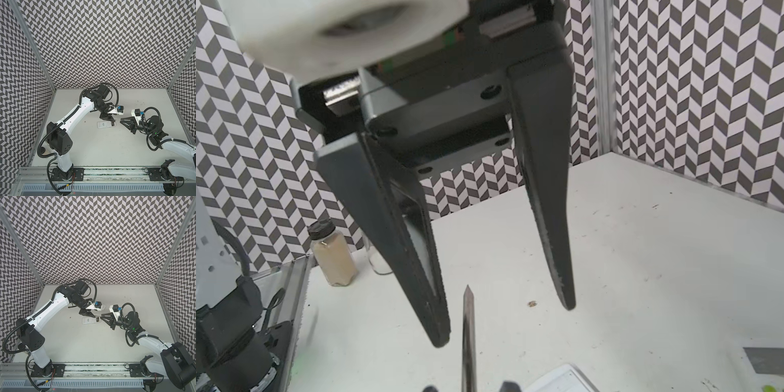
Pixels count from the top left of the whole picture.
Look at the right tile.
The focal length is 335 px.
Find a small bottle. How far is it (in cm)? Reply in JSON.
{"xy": [333, 257], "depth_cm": 57.6}
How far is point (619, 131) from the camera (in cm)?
81.2
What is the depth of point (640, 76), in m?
0.70
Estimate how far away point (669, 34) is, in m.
0.61
